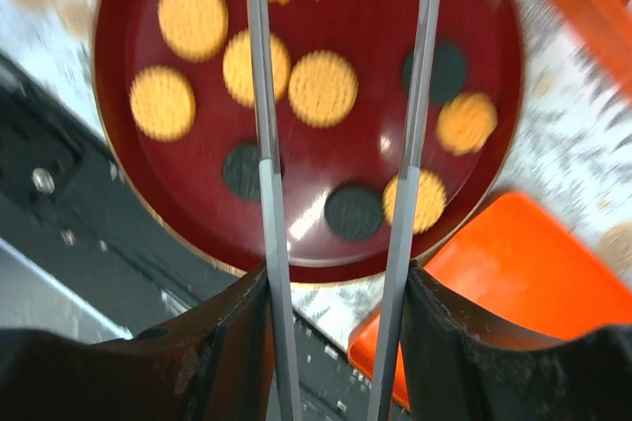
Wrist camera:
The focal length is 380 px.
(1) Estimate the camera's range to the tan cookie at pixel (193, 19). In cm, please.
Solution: ~26.3 centimetres.
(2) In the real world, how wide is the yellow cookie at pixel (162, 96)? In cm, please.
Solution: ~4.8 centimetres.
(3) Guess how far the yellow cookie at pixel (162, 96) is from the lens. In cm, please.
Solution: ~27.7 centimetres.
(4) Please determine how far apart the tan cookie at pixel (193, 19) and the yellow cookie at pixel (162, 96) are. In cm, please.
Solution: ~5.9 centimetres.
